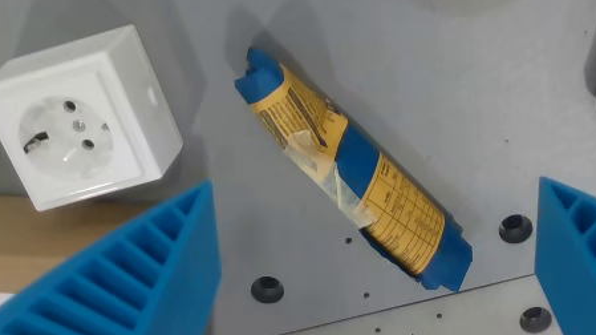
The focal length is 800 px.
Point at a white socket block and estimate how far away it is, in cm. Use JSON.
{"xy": [80, 114], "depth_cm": 36.2}
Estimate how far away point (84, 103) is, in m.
0.346
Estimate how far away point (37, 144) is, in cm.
36.2
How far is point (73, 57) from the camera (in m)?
0.345
